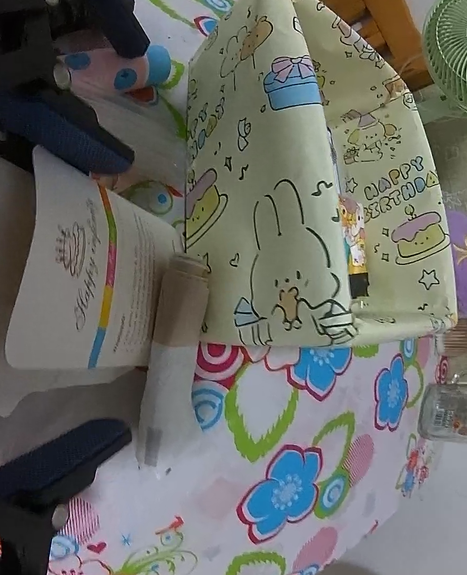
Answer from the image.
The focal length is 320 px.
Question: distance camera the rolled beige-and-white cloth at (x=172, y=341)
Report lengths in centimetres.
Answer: The z-distance from the camera to the rolled beige-and-white cloth at (x=172, y=341) is 12 centimeters.

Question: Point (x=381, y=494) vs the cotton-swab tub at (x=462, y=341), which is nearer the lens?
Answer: Measured from the camera, the closer of point (x=381, y=494) and the cotton-swab tub at (x=462, y=341) is point (x=381, y=494).

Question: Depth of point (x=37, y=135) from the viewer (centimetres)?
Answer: In camera coordinates, point (x=37, y=135) has a depth of 7 centimeters.

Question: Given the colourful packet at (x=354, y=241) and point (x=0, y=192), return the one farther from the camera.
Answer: For the colourful packet at (x=354, y=241) versus point (x=0, y=192), the deeper object is the colourful packet at (x=354, y=241).

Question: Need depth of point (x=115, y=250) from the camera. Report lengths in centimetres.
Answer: From where the picture was taken, point (x=115, y=250) is about 10 centimeters away.

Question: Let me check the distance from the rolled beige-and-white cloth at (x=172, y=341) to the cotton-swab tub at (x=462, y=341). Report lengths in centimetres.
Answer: Taking depth into account, the rolled beige-and-white cloth at (x=172, y=341) and the cotton-swab tub at (x=462, y=341) are 44 centimeters apart.

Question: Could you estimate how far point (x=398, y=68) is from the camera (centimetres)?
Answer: Judging by eye, point (x=398, y=68) is 49 centimeters from the camera.

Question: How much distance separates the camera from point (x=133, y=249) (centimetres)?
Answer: The estimated depth of point (x=133, y=249) from the camera is 11 centimeters.

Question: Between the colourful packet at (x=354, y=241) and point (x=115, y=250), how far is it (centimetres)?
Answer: The direct distance between point (x=115, y=250) and the colourful packet at (x=354, y=241) works out to 17 centimeters.

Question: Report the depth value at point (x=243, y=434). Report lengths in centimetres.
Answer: The camera is separated from point (x=243, y=434) by 18 centimeters.

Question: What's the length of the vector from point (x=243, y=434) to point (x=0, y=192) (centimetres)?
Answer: A straight line from point (x=243, y=434) to point (x=0, y=192) would be 18 centimeters long.

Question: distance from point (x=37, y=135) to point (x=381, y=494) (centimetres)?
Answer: In the real scene, point (x=37, y=135) and point (x=381, y=494) are separated by 42 centimeters, point to point.

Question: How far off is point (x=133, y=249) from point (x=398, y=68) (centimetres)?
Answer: The 3D distance between point (x=398, y=68) and point (x=133, y=249) comes to 69 centimeters.

